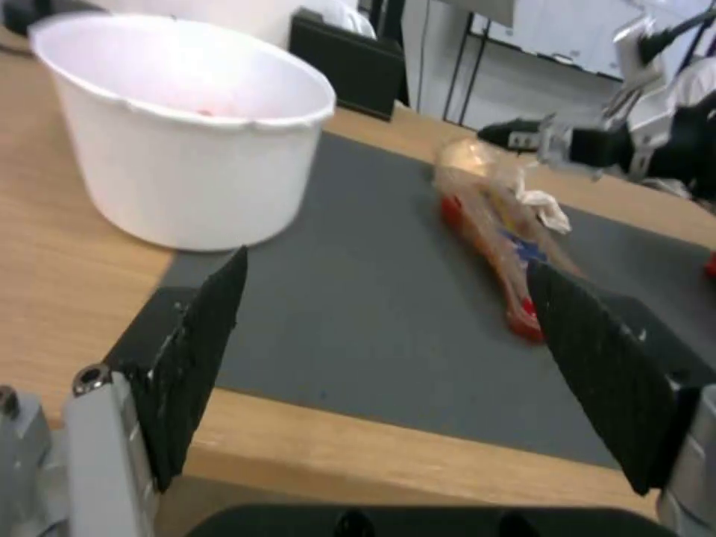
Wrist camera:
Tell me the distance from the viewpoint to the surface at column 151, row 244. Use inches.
11.3 inches
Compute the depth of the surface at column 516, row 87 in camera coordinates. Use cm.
290.1 centimetres
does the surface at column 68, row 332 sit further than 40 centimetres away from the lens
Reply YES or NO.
NO
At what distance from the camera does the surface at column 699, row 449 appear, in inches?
2.6 inches
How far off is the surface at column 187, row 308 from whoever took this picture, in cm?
9.1 centimetres
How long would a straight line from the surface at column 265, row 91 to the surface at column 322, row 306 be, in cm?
21.6 centimetres
